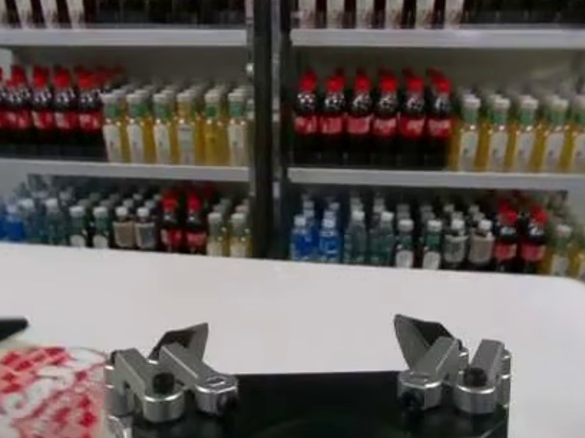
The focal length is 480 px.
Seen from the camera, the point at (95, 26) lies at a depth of 129 cm.
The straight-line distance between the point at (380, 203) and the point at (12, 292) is 107 cm.
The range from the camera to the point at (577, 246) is 129 cm.
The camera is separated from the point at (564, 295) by 56 cm.
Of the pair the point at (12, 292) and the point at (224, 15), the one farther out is the point at (224, 15).
